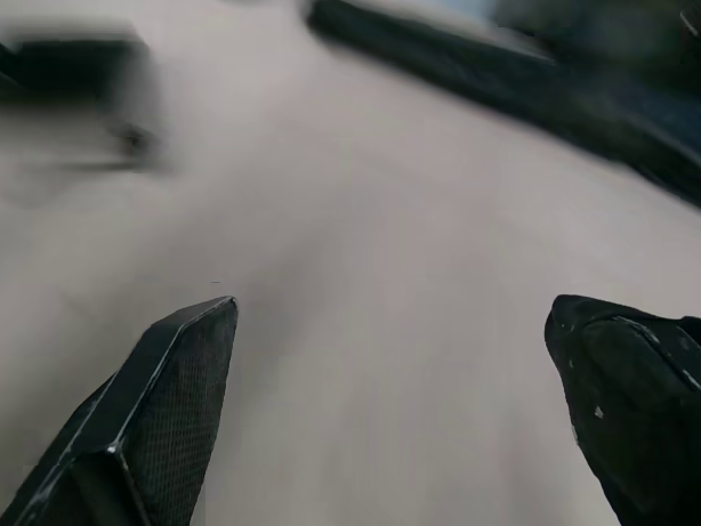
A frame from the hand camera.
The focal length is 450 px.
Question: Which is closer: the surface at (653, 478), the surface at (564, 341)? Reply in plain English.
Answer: It's the surface at (653, 478).

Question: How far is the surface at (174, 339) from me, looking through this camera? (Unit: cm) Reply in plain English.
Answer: It's about 7.0cm away.

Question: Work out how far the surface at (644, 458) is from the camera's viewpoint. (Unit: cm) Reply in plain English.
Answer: Depth: 6.6cm.

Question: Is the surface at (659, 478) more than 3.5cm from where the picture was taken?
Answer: yes

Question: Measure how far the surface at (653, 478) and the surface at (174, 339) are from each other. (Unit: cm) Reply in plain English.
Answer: Estimated: 7.4cm.

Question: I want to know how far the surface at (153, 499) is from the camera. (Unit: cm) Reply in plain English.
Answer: It's about 6.0cm away.

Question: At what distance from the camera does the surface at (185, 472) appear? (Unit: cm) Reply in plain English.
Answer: Looks like 6.9cm.

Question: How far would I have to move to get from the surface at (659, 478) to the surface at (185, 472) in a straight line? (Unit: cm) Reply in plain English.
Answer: ~7.0cm

